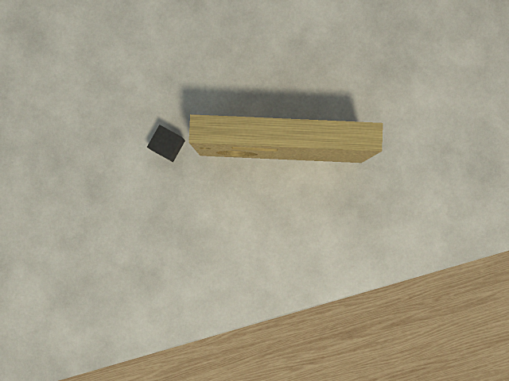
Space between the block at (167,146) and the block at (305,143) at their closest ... 0.7 in
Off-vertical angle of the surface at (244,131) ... 90 deg
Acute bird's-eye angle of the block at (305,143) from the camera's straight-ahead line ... 84 deg
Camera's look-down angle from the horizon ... 87 deg
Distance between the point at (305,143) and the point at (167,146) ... 6.6 in
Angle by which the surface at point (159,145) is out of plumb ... 90 deg
